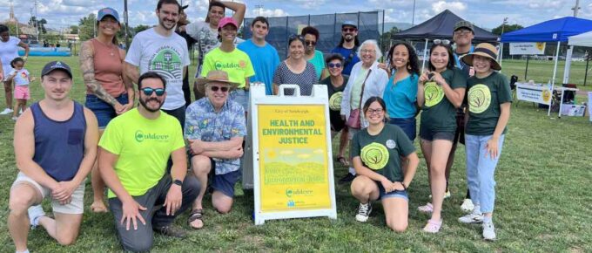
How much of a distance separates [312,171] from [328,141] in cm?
35

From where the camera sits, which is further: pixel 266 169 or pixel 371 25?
pixel 371 25

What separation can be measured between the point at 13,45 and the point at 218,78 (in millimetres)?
7269

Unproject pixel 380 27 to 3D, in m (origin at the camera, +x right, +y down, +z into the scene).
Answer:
(3.99, -4.69, 20.09)

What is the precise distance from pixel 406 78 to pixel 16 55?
858 cm

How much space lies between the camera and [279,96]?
13.6 feet

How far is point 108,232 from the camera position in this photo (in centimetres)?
350

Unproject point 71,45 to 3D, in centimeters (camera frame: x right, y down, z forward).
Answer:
(-2500, -898, 4722)

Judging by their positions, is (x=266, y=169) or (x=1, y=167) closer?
(x=266, y=169)

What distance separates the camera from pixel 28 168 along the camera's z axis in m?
2.98

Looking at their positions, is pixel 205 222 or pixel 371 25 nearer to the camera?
pixel 205 222

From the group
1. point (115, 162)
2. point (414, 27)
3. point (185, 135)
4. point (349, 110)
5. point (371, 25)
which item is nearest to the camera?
point (115, 162)

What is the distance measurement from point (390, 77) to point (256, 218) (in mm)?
2034

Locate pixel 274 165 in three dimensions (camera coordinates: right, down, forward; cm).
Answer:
(-20, 37, 400)

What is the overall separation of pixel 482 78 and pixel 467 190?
58.2 inches

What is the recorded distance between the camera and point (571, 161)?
21.7ft

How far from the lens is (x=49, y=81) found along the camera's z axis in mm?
3016

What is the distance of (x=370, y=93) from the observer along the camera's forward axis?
4.58m

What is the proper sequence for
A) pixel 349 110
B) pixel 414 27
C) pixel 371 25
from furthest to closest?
pixel 371 25 → pixel 414 27 → pixel 349 110

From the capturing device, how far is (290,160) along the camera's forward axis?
404cm

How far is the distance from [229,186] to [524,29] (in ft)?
43.4

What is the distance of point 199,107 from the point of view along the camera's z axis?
392cm

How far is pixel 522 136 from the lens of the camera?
340 inches
